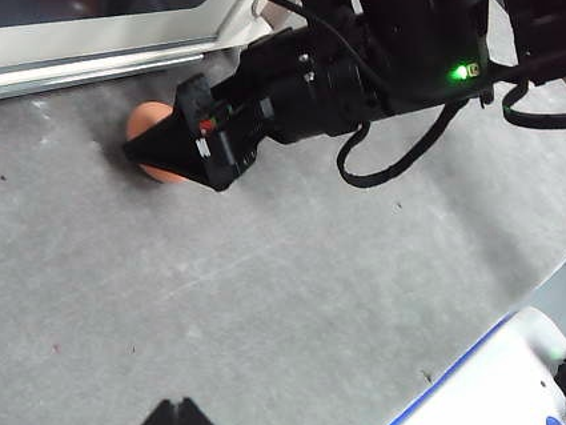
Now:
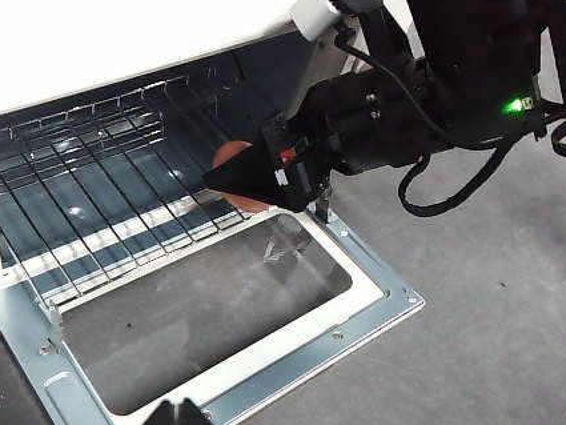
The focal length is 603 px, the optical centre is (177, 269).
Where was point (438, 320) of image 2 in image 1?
[341, 230]
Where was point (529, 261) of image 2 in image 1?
[423, 188]
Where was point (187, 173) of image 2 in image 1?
hidden
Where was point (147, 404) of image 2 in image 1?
[19, 274]
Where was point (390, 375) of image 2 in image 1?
[292, 278]
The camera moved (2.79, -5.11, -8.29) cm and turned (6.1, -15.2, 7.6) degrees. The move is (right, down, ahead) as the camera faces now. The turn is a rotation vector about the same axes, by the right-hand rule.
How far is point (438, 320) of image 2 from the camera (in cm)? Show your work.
Same point in image 1: (341, 230)
Lens distortion: small
Corrected for the turn = (341, 230) rotated by (-6.1, 15.2, -7.6) degrees = (526, 258)
Parallax in x = 526 - 438 = 88 px
Pixels from centre = 526 - 177 = 349 px
Depth = (focal length * move right - pixels from centre * move ahead) / parallax = (603 * 2.79 - 349 * (-8.29)) / 88 = (1682.37 - (-2893.21)) / 88 = 4575.58 / 88 = 52.0 cm
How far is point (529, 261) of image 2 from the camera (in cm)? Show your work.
Same point in image 1: (423, 188)
Lens distortion: small
Corrected for the turn = (423, 188) rotated by (-6.1, 15.2, -7.6) degrees = (621, 197)
Parallax in x = 621 - 529 = 92 px
Pixels from centre = 621 - 177 = 444 px
Depth = (focal length * move right - pixels from centre * move ahead) / parallax = (603 * 2.79 - 444 * (-8.29)) / 92 = (1682.37 - (-3680.76)) / 92 = 5363.13 / 92 = 58.3 cm
